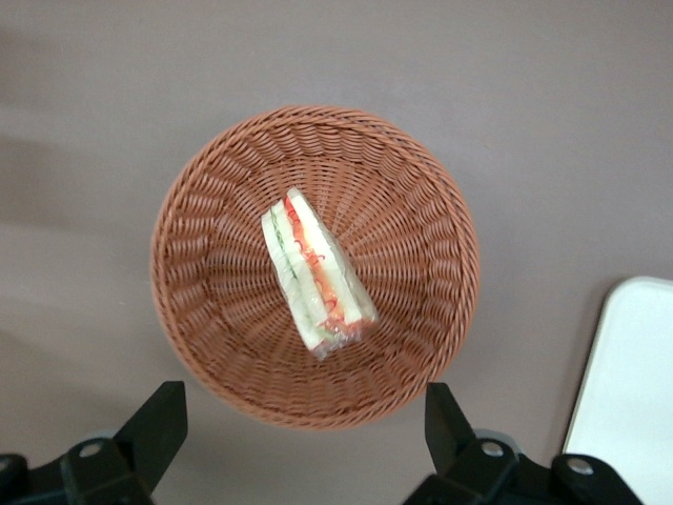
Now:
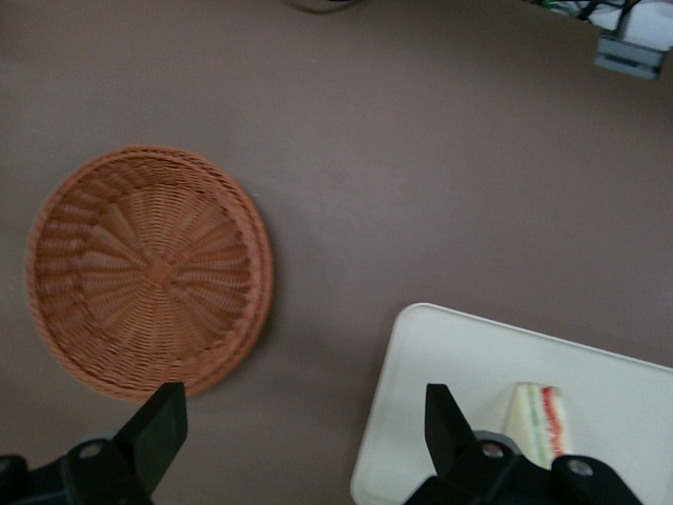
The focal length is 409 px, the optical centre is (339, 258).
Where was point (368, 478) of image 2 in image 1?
hidden
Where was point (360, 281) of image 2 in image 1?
[559, 258]
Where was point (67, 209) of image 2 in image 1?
[191, 201]
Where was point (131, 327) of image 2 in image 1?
[283, 338]
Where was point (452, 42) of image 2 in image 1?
out of view
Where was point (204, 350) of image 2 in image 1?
[377, 358]
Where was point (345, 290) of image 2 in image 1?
[542, 271]
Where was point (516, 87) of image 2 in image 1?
out of view
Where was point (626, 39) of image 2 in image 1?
out of view
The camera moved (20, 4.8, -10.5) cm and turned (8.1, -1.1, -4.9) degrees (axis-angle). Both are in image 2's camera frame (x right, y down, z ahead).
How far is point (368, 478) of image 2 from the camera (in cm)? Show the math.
In image 1: hidden, so can't triangulate
Estimated depth ≈ 49.7 cm
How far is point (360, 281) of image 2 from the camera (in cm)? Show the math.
In image 1: (559, 258)
Lens distortion: small
Corrected for the turn = (559, 258) rotated by (-8.1, 1.1, 4.9) degrees = (569, 336)
Shift in x = 569 - 360 = 209 px
Pixels from centre = 569 - 339 = 230 px
Depth = (focal length · move right - pixels from centre · move ahead) / shift = (409 · 20 - 230 · (-10.5)) / 209 = (8180 - (-2415)) / 209 = 10595 / 209 = 50.7 cm
